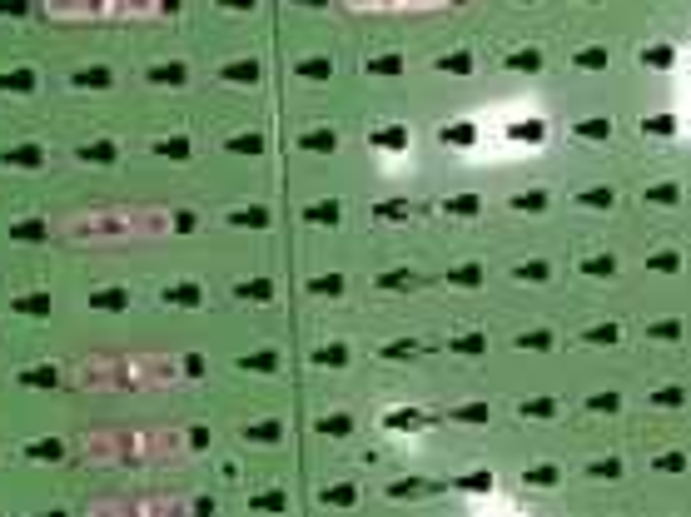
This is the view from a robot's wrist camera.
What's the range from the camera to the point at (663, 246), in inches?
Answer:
31
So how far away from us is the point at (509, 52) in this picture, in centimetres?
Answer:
76
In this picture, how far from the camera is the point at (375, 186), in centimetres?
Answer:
75
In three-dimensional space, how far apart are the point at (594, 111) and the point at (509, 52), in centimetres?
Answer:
8
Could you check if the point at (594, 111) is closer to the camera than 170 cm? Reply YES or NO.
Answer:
YES
